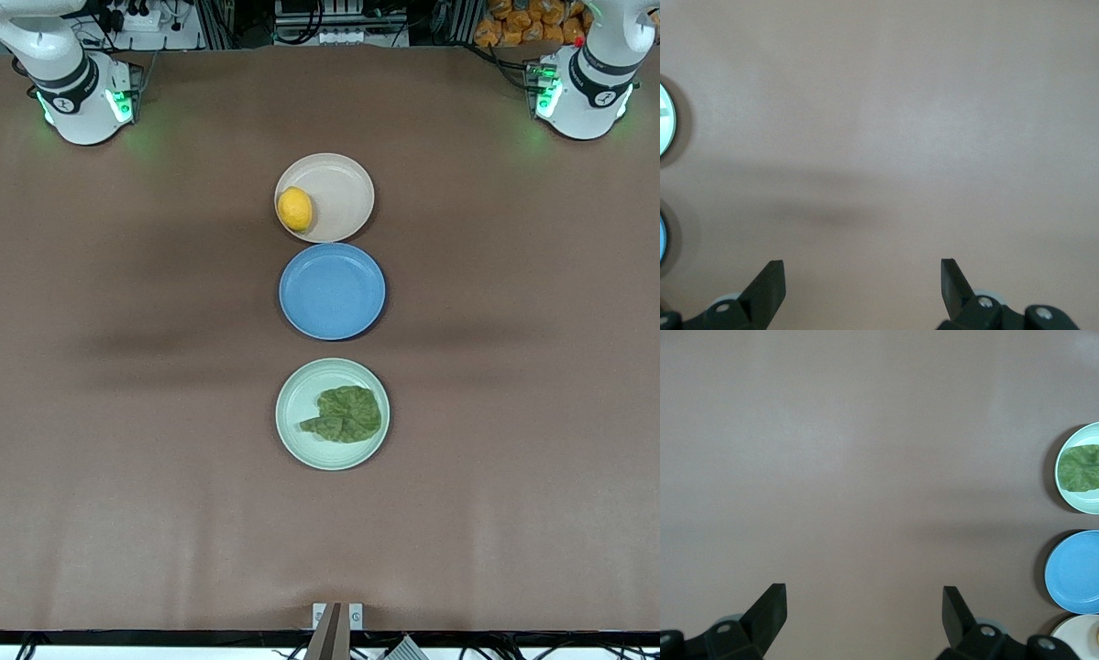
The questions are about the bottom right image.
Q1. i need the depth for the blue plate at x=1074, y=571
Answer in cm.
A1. That's 60.8 centimetres.

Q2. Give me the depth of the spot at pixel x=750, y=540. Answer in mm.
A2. 623 millimetres from the camera.

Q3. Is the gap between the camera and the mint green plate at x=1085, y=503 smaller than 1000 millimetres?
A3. yes

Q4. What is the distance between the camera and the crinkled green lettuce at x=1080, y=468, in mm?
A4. Close to 578 millimetres.

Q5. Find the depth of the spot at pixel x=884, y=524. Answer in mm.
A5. Around 612 millimetres.

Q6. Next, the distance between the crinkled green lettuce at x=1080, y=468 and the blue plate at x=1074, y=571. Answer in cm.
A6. Approximately 23.6 centimetres.

